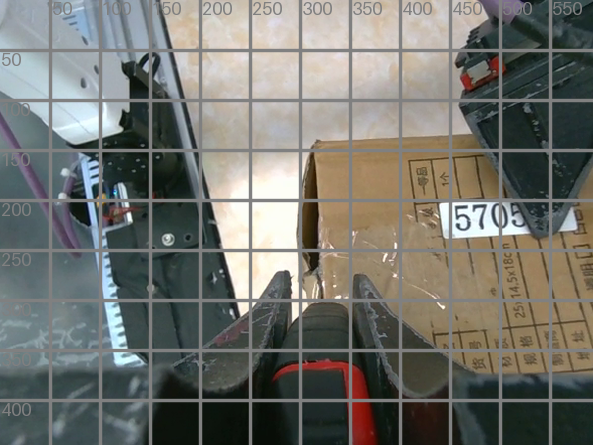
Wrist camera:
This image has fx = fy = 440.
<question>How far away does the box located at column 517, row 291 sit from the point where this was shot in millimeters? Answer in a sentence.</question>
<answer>The box located at column 517, row 291 is at a depth of 203 mm.</answer>
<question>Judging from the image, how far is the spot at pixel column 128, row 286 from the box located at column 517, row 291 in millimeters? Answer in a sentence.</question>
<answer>The distance separating the spot at pixel column 128, row 286 and the box located at column 517, row 291 is roughly 394 mm.</answer>
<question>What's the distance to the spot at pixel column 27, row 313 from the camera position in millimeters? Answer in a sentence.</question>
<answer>The spot at pixel column 27, row 313 lies at roughly 483 mm from the camera.</answer>
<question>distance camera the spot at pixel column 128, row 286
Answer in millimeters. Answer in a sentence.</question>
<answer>Measured from the camera, the spot at pixel column 128, row 286 is 475 mm away.</answer>
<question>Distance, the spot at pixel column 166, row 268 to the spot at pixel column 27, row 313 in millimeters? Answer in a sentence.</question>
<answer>Going straight from the spot at pixel column 166, row 268 to the spot at pixel column 27, row 313 covers 151 mm.</answer>
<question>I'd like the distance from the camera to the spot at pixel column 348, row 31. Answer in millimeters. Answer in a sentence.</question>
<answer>The spot at pixel column 348, row 31 sits 534 mm from the camera.</answer>
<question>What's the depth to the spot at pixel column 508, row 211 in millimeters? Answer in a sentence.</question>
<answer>The estimated depth of the spot at pixel column 508, row 211 from the camera is 214 mm.</answer>
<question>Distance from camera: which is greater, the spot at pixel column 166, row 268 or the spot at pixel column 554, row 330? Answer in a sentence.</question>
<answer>When the spot at pixel column 166, row 268 and the spot at pixel column 554, row 330 are compared by camera distance, the farther is the spot at pixel column 166, row 268.</answer>
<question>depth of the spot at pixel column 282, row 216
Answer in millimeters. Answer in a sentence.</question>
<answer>The estimated depth of the spot at pixel column 282, row 216 from the camera is 483 mm.</answer>
